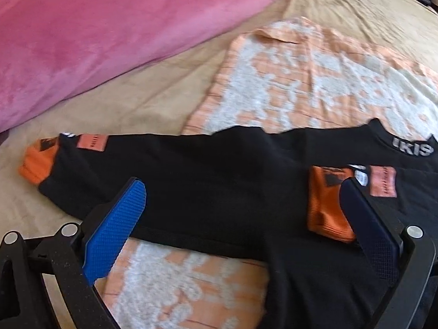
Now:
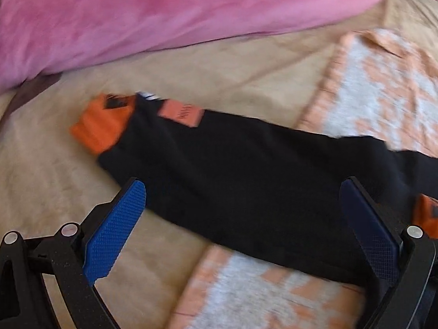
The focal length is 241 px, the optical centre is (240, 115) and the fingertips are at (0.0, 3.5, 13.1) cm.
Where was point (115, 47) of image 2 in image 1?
[40, 102]
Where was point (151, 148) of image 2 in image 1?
[72, 173]
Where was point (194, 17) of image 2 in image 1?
[92, 63]
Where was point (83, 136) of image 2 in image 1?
[28, 175]
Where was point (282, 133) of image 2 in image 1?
[168, 141]
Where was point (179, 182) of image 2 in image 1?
[93, 194]
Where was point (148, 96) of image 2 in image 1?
[69, 134]
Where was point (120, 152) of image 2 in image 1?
[53, 181]
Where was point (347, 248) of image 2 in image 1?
[234, 226]
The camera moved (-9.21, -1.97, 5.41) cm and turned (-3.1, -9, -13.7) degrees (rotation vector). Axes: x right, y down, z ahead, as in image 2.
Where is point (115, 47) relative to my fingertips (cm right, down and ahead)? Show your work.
In image 1: (40, 102)
Lens distortion: too large to triangulate
Estimated depth ≈ 27.0 cm
Right of the camera ≈ -16.1 cm
Down from the camera ≈ -8.7 cm
From the fingertips = (right, down, depth) - fingertips = (-16.1, -8.7, 27.0) - (0.0, 3.5, 13.1) = (-16.1, -12.2, 13.9) cm
Between the fingers? no
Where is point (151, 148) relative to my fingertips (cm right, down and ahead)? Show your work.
In image 1: (72, 173)
Lens distortion: too large to triangulate
Estimated depth ≈ 21.4 cm
Right of the camera ≈ -8.5 cm
Down from the camera ≈ 3.1 cm
From the fingertips = (right, down, depth) - fingertips = (-8.5, 3.1, 21.4) - (0.0, 3.5, 13.1) = (-8.5, -0.4, 8.3) cm
Between the fingers? no
